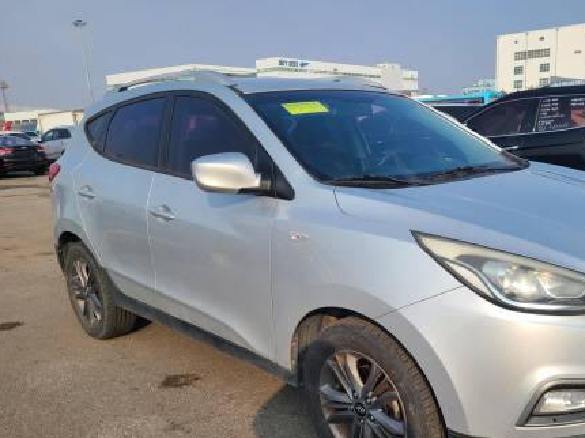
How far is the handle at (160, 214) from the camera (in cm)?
283.9
